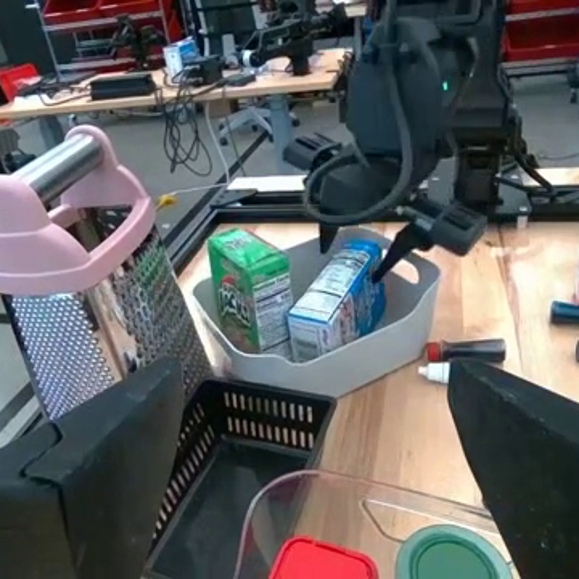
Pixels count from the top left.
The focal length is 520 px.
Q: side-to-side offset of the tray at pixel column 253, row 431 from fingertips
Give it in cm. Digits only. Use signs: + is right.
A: -2.7
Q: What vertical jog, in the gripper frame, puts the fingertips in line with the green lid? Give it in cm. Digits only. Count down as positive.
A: 11.9
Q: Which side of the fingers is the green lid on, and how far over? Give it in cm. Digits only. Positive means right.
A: 6.2
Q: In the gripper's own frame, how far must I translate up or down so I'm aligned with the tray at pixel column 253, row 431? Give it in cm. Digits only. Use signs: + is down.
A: 18.8
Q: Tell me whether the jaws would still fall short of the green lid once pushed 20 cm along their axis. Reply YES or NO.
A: NO
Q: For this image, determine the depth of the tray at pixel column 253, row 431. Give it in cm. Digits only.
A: 41.4
